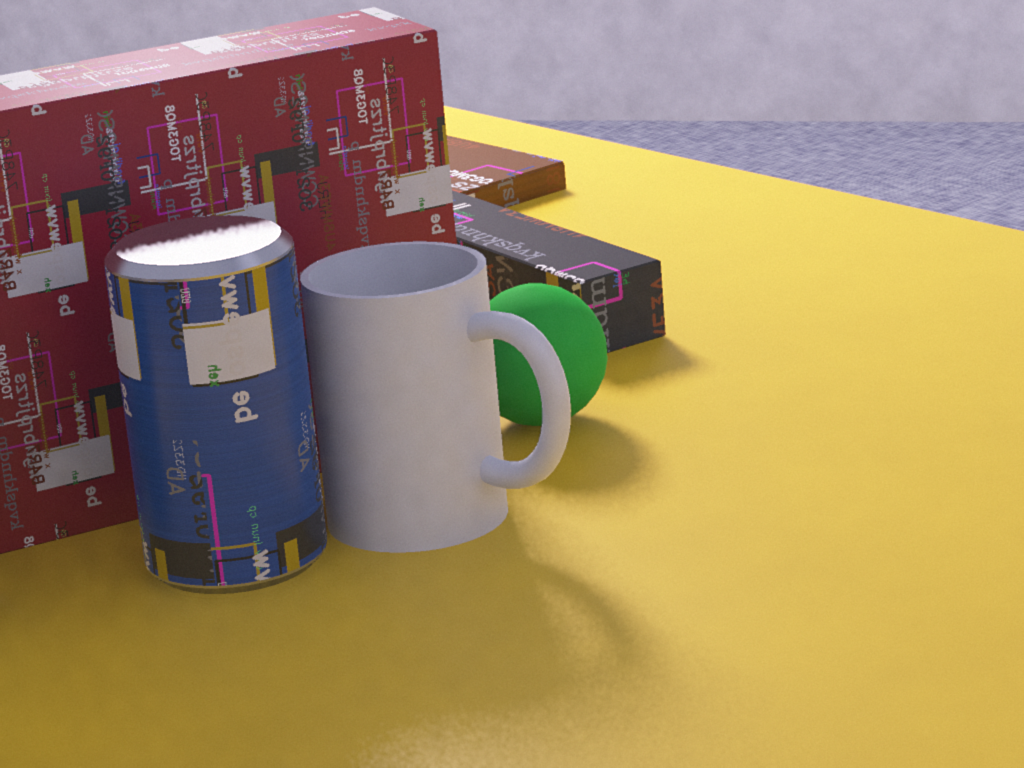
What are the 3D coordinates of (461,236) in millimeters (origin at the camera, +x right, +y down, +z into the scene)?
(-23, -66, 1266)

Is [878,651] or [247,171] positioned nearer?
[878,651]

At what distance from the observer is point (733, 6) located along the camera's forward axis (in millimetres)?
4608

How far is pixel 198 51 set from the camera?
3.501 ft

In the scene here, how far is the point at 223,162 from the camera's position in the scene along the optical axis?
1045 millimetres

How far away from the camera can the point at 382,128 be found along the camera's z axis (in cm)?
107.1

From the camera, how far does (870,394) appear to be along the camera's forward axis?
1.131 meters

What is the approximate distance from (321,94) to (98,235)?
0.100 metres

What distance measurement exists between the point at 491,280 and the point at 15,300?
0.284m

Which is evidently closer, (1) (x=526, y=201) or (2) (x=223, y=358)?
(2) (x=223, y=358)

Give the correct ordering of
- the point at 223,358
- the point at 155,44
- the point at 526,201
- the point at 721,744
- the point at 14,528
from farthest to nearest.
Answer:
1. the point at 155,44
2. the point at 526,201
3. the point at 14,528
4. the point at 223,358
5. the point at 721,744

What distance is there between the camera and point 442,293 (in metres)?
0.990

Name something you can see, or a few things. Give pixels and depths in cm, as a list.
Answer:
- mug (418, 396): 99.7 cm

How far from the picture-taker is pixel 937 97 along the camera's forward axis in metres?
4.550

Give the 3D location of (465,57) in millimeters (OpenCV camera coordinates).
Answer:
(-79, -555, 4792)

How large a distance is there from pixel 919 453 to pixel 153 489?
0.955 ft

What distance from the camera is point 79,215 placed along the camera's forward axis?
102.5 cm

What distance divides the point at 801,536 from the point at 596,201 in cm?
45.7
